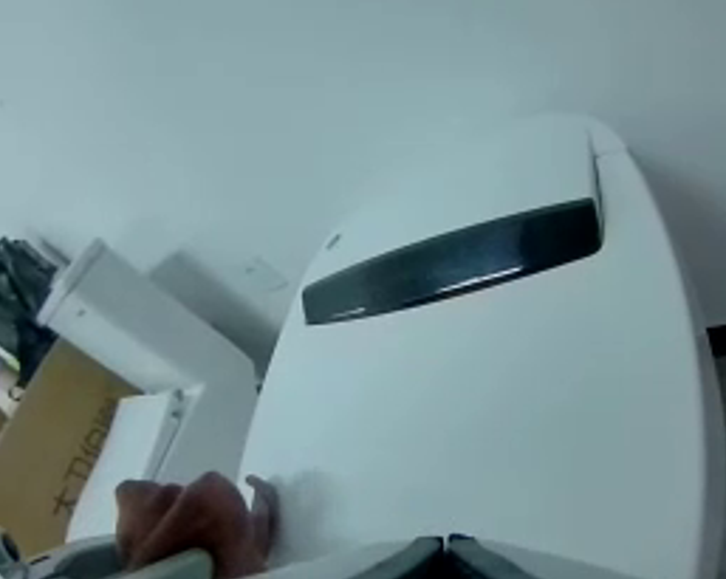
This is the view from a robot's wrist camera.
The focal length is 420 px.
I'd like to know the distance between the cloth seen at <187, 515> and the surface at <314, 12>. Reply in plain English.
Roughly 18.5 inches in a straight line.
Is it the case that the surface at <314, 12> lies farther from the camera than the surface at <583, 131>? Yes or no?
Yes
Which is closer to where the photo was taken from, the cloth seen at <187, 515> or the surface at <69, 323>? Reply in plain English.
the cloth seen at <187, 515>
Who is nearer to the camera, the surface at <314, 170> or the surface at <162, 331>? Reply in plain English.
Looks like the surface at <314, 170>.
Need depth of the surface at <83, 295> from the camera. Reply in plain English.
Approximately 27.8 inches.
